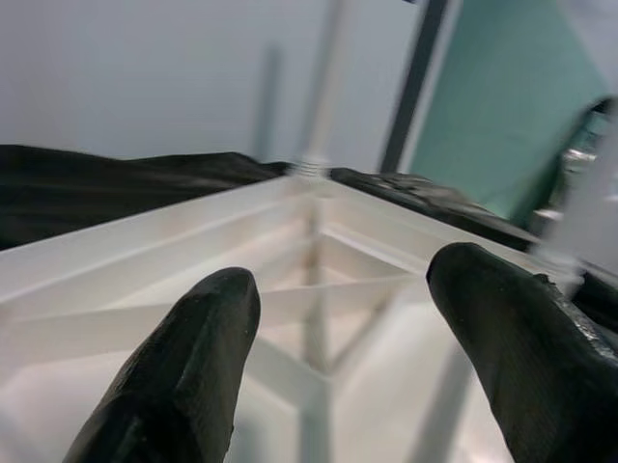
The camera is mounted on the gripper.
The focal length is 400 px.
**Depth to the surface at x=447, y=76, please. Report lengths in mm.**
918 mm

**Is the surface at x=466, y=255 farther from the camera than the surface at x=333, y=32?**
no

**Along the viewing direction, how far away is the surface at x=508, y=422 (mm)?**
70 mm

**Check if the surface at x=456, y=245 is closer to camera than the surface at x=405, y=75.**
yes

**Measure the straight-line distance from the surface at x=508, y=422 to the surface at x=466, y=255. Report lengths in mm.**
37 mm

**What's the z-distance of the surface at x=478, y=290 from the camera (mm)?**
83 mm

